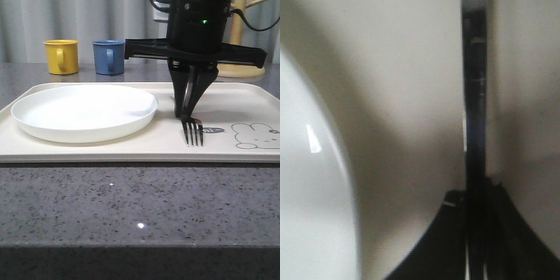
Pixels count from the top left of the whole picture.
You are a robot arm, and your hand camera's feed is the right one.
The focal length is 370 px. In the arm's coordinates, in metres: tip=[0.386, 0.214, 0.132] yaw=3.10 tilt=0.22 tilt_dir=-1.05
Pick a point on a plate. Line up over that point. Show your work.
Plate: pixel (282, 171)
Where the gripper would land: (483, 205)
Error right in the picture: about -0.065 m
Error up in the picture: about 0.014 m
Picture right, in the arm's axes = (cos(yaw), sin(yaw)) = (cos(3.10), sin(3.10)) = (-0.999, 0.042)
Picture up, in the arm's axes = (-sin(yaw), cos(yaw)) = (-0.042, -0.999)
Move = error right * picture right + error up * picture up = -0.065 * (-0.999, 0.042) + 0.014 * (-0.042, -0.999) = (0.064, -0.017) m
Goal = tip + move = (0.386, 0.214) + (0.064, -0.017) = (0.450, 0.197) m
Length of the move = sqrt(0.064^2 + (-0.017)^2) = 0.066 m
Lined up already (within 0.02 m)? 0.066 >= 0.02, so no
